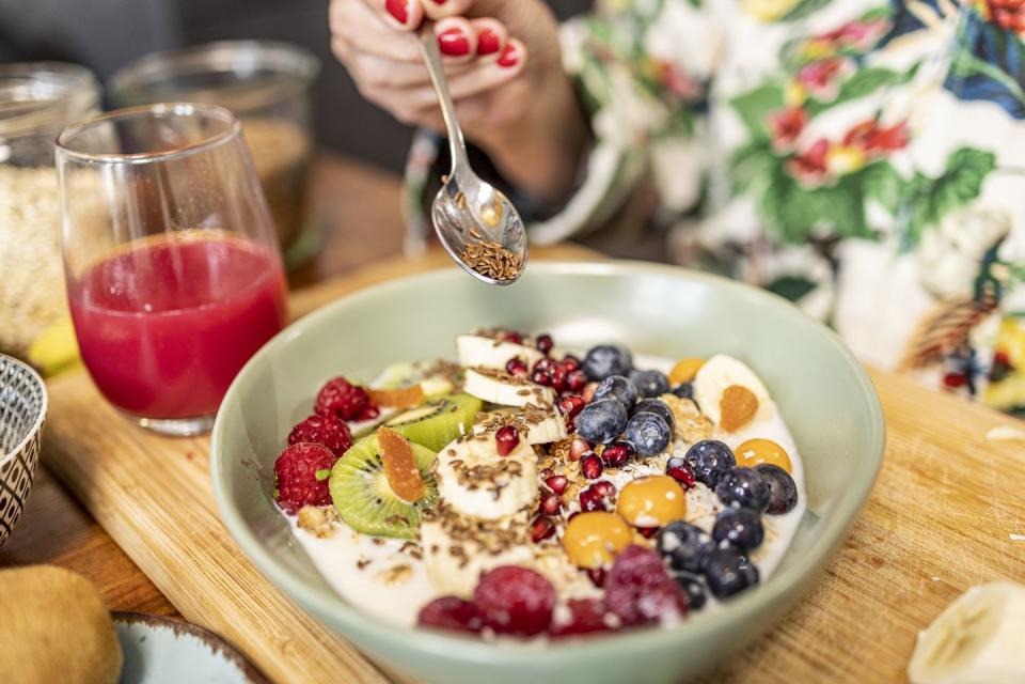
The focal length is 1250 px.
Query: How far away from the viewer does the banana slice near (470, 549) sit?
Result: About 34.3 cm from the camera.
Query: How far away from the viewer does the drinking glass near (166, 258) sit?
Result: About 41.0 cm from the camera.
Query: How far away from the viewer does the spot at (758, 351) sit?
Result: About 43.3 cm from the camera.
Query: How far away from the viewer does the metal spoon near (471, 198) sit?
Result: About 43.7 cm from the camera.
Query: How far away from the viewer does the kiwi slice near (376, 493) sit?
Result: About 37.3 cm from the camera.
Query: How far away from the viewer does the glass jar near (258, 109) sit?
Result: About 56.1 cm from the camera.
